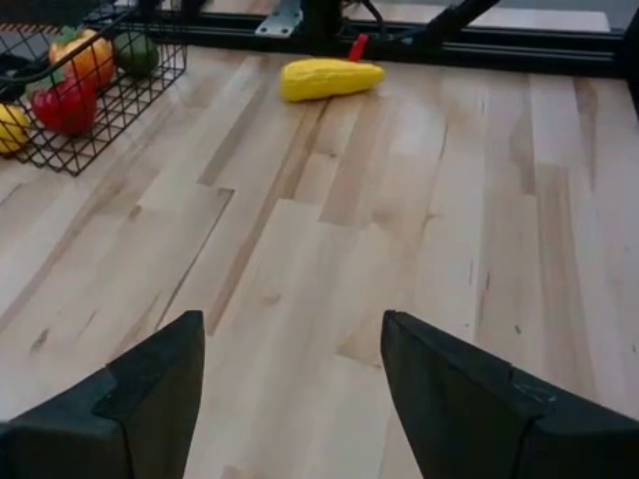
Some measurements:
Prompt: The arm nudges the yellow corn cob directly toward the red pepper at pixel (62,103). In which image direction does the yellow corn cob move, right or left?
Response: left

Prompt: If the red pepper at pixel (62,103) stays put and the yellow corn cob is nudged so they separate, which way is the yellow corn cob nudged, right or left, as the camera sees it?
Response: right

